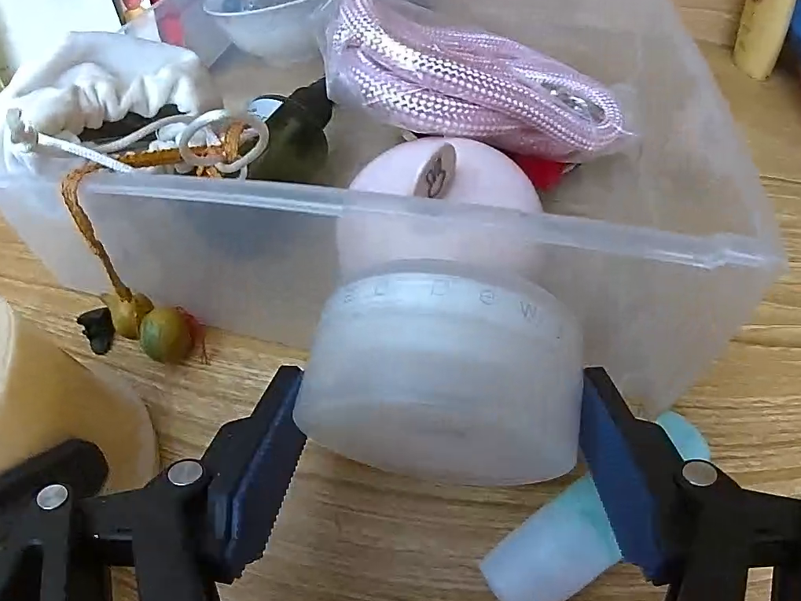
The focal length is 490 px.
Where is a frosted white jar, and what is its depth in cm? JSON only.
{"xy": [442, 390], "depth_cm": 8.7}
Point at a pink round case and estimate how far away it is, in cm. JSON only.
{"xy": [442, 182], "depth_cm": 12.4}
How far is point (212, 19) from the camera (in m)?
0.24
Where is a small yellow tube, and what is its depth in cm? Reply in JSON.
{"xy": [769, 9], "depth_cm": 22.6}
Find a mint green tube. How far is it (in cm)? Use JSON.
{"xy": [565, 543], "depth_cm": 10.1}
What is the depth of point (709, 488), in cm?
6.7
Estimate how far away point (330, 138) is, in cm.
22.7
